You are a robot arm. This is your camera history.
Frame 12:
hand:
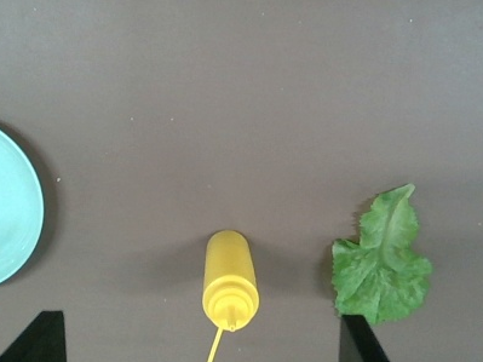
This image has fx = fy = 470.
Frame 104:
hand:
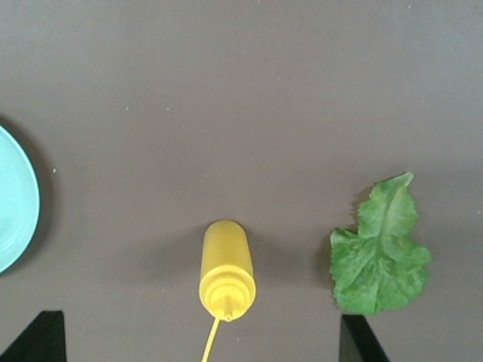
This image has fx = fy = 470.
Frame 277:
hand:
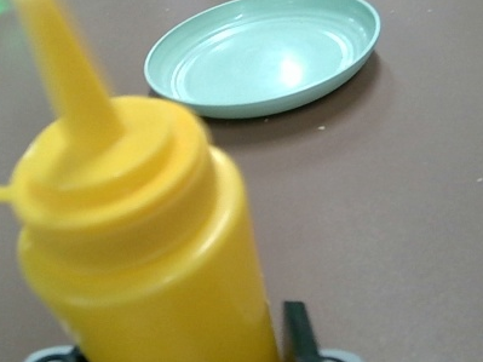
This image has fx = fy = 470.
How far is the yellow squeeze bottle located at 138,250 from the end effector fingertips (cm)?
9.8

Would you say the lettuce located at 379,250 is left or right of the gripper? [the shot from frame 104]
right

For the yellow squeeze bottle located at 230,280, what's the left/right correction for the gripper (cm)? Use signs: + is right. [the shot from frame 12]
0.7

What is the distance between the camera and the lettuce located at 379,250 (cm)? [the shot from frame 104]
52.6

